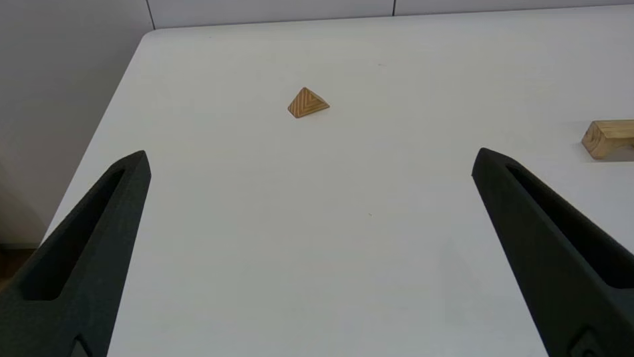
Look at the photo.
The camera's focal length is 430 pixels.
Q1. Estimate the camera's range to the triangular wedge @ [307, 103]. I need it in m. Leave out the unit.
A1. 0.52

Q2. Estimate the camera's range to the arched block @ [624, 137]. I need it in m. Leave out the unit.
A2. 0.45

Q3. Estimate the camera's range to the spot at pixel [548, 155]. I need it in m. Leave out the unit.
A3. 0.48

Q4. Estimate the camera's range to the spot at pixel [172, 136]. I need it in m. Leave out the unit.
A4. 0.50

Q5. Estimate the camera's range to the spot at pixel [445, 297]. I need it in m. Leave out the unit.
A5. 0.35

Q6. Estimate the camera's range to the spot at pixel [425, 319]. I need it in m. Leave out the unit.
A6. 0.34

